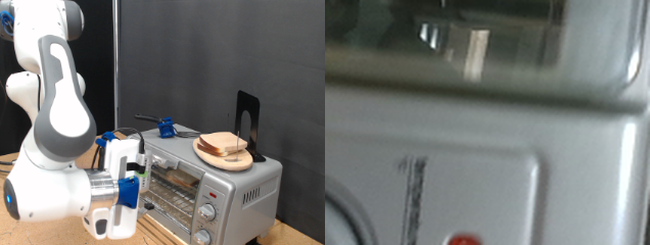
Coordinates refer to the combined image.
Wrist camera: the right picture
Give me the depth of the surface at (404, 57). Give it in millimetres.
About 141 millimetres from the camera.
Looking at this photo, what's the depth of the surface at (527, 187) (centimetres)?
14 centimetres from the camera.
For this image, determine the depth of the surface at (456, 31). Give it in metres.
Maybe 0.14 metres.
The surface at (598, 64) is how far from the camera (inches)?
6 inches from the camera.
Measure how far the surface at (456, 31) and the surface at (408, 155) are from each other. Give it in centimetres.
I'd say 3 centimetres.
